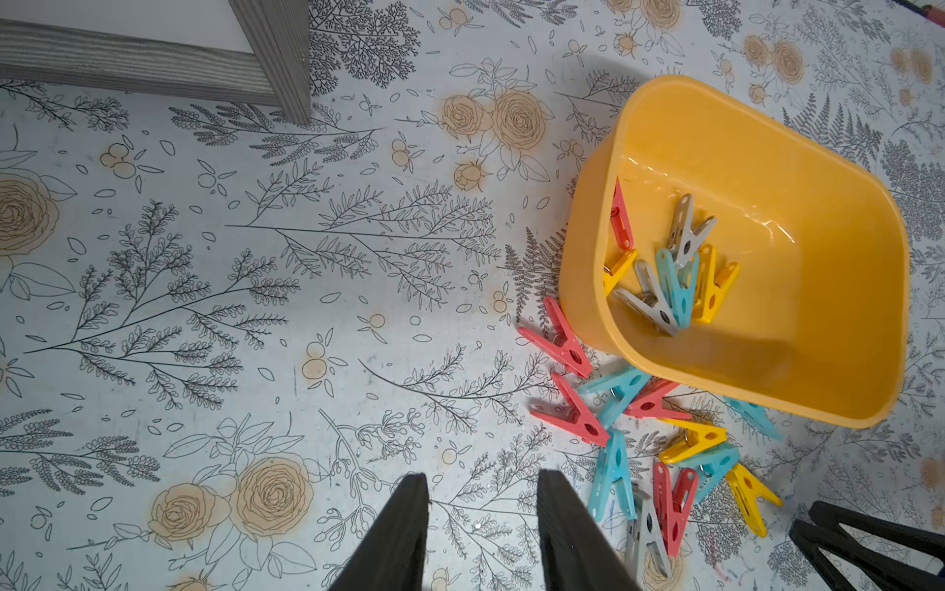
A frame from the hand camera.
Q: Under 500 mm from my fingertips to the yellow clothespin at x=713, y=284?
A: Yes
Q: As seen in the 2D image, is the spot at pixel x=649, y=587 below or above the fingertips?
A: Below
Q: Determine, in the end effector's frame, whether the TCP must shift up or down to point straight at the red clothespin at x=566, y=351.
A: Down
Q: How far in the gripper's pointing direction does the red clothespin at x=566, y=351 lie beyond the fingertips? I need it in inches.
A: 4 in
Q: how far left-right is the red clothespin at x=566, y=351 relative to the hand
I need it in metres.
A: Right 0.06 m
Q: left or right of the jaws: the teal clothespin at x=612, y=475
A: Right
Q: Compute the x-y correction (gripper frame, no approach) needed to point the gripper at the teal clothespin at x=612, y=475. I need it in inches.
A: Right 4 in, down 4 in
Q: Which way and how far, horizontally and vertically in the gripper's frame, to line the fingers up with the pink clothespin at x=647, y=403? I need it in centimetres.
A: Right 12 cm, down 8 cm
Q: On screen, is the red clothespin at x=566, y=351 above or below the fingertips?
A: Above
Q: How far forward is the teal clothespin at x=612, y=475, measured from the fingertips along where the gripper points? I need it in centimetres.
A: 8 cm
